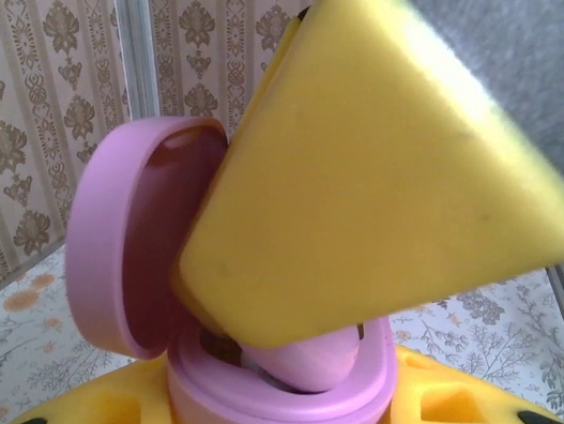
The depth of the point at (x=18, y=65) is 54.7cm.
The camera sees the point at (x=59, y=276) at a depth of 56.5cm.
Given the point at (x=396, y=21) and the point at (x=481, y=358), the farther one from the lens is the point at (x=481, y=358).
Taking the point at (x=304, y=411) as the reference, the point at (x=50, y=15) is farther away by 51.8cm.
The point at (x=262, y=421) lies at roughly 6.0cm from the camera.
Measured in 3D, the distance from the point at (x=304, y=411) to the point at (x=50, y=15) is 68.7cm.
